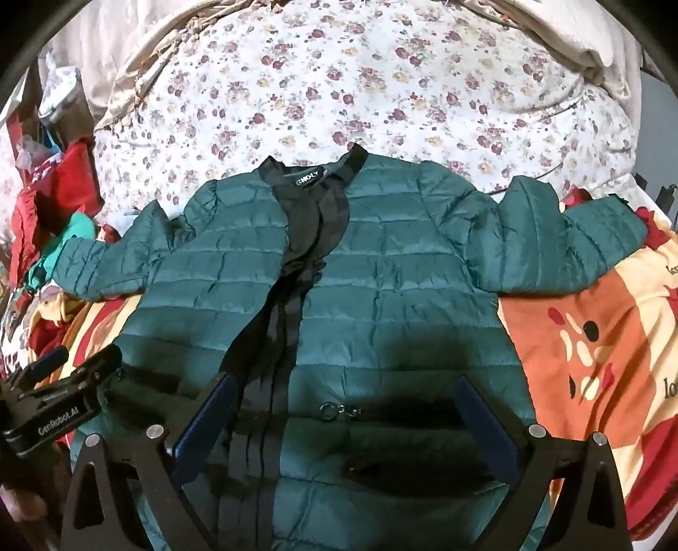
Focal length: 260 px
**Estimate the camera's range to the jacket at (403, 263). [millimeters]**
The depth is 283 millimeters.

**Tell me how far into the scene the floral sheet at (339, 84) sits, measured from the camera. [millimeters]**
350 millimeters, roughly.

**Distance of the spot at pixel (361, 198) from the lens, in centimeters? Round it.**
That's 35 centimeters.

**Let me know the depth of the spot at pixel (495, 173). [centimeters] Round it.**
Around 36 centimeters.

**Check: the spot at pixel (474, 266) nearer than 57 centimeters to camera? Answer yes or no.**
Yes.

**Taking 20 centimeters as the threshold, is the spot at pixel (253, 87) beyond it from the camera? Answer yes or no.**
Yes.

